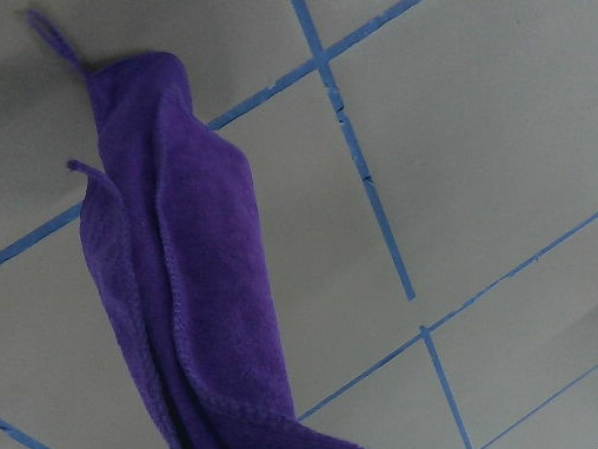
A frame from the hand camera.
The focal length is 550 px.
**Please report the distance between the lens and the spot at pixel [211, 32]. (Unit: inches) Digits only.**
15.3

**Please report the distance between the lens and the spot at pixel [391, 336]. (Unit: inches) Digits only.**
26.2

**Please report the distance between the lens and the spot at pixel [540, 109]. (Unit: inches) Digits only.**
22.6

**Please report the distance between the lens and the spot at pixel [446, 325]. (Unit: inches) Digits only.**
27.8

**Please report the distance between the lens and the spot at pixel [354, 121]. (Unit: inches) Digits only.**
18.9

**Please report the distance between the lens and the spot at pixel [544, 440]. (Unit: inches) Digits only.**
41.9

